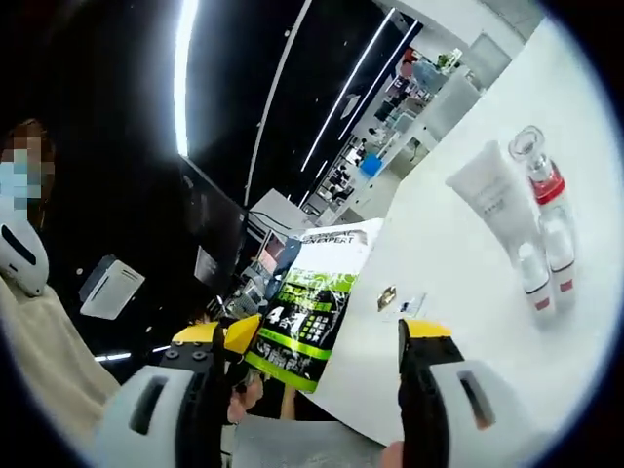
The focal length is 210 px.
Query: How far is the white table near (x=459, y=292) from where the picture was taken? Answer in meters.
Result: 0.255 m
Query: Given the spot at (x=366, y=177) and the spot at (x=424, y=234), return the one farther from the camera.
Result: the spot at (x=366, y=177)
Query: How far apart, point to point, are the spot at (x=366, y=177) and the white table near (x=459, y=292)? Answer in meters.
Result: 2.812 m
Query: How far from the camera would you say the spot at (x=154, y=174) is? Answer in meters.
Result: 1.761 m
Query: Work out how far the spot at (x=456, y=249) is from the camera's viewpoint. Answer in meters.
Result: 0.330 m
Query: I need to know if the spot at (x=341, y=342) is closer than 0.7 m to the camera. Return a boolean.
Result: true
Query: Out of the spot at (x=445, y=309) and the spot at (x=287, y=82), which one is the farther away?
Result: the spot at (x=287, y=82)
